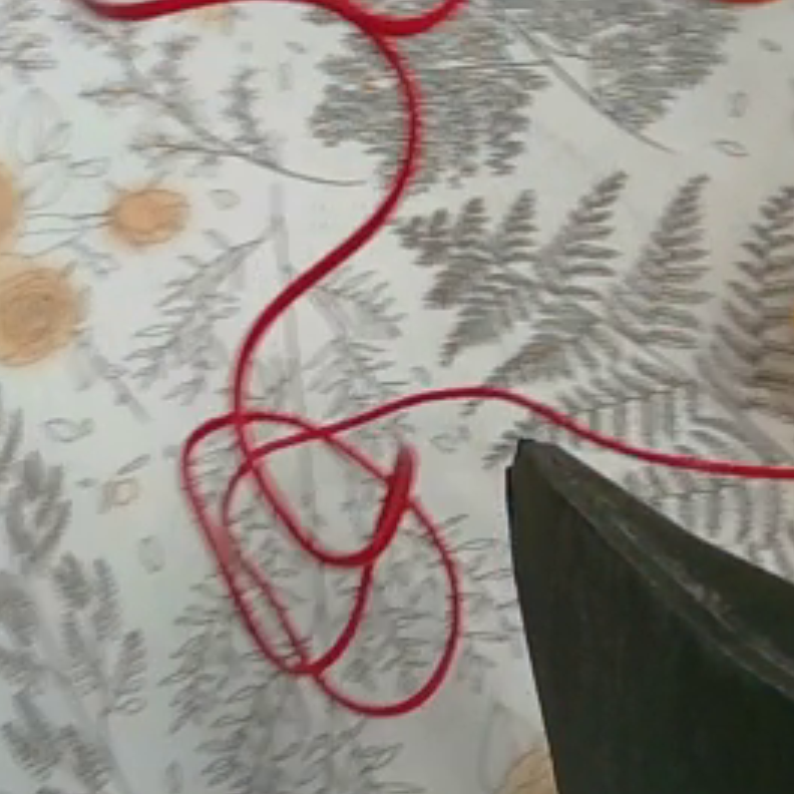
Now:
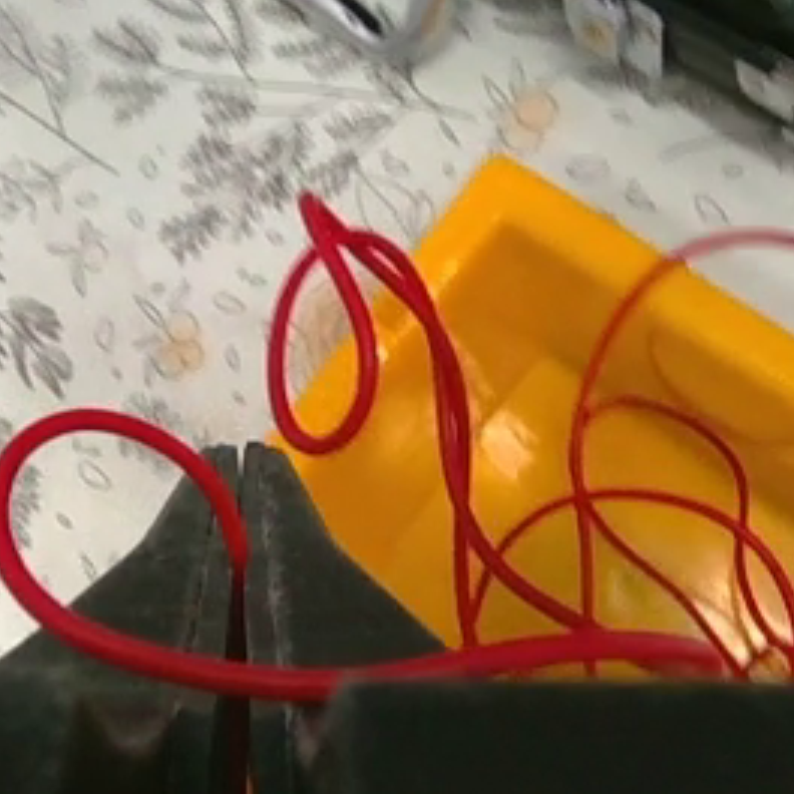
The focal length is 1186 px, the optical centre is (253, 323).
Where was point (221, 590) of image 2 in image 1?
on the gripper
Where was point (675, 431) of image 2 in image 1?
out of view
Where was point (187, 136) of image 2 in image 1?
out of view
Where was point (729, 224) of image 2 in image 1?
out of view
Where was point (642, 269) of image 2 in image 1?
out of view
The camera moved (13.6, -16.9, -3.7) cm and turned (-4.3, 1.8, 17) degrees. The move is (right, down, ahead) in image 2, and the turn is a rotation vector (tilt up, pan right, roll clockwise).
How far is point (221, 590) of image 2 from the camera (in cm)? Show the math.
Same point in image 1: it moves with the camera, so can't triangulate
Depth by eye ≈ 9.6 cm
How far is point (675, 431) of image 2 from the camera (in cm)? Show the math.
Same point in image 1: out of view, so can't triangulate
Depth by eye ≈ 25.9 cm
